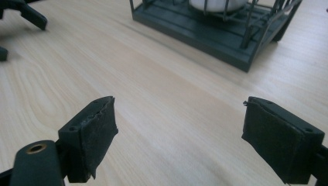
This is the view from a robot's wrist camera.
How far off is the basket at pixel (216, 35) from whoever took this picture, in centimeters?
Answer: Close to 22.3 centimeters.
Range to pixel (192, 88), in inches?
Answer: Around 7.2 inches.
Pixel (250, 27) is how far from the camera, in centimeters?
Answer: Estimated at 18.2 centimeters.
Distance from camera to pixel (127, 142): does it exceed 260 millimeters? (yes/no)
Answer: No.
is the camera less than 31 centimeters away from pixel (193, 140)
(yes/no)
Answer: Yes.
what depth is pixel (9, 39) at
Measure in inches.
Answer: That's 11.2 inches.
